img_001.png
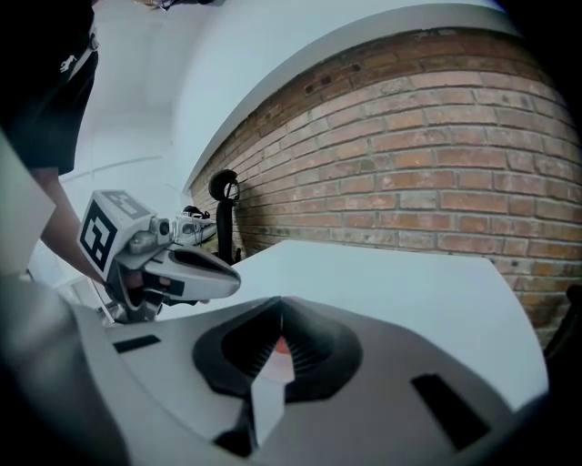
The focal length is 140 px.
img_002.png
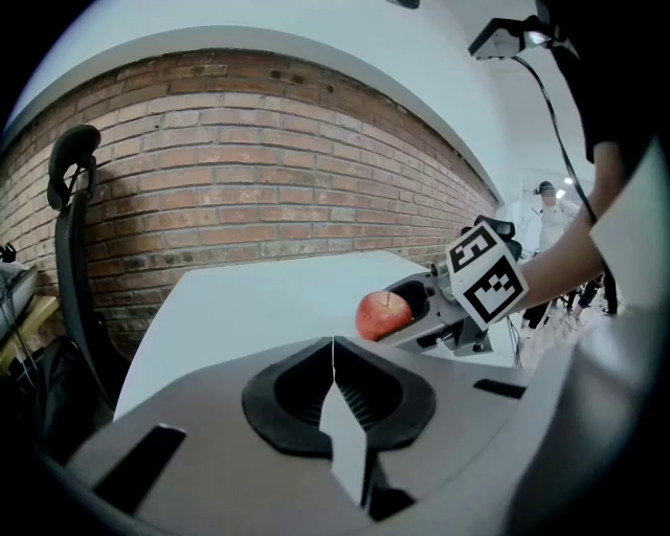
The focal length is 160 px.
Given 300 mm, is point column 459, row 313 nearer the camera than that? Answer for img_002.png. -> yes
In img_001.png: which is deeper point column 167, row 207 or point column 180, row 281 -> point column 167, row 207
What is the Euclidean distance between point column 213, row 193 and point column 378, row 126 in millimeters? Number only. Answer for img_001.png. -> 702
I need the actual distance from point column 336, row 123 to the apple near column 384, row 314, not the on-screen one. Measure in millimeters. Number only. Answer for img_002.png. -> 620
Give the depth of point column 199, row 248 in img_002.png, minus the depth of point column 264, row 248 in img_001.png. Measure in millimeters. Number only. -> -493
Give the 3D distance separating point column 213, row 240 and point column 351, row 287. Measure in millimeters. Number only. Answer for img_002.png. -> 426
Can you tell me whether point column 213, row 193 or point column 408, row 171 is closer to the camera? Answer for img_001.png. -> point column 408, row 171
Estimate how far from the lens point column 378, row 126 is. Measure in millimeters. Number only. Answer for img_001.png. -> 306
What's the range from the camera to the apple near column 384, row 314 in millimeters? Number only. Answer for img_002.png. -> 188
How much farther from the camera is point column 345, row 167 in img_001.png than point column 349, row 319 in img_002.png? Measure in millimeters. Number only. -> 130
